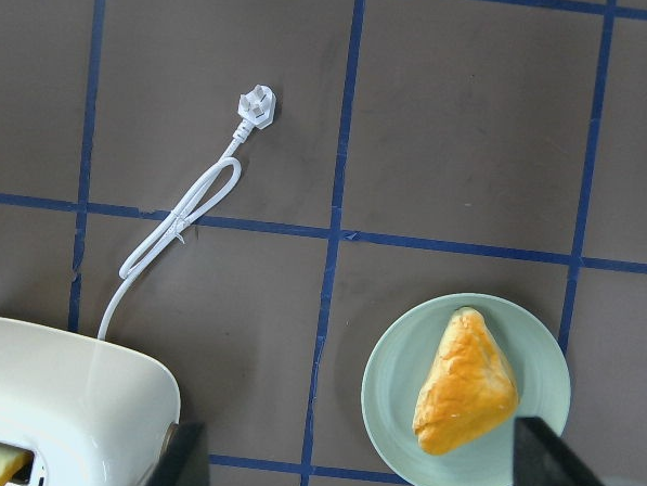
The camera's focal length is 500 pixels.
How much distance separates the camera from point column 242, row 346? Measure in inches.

19.4 in.

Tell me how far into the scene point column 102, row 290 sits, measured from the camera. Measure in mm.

490 mm.

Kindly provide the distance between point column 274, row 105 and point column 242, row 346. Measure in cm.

23.5 cm.

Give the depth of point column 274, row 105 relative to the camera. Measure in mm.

474 mm.

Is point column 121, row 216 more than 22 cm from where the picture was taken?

Yep.

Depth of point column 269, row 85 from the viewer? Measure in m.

0.474 m.

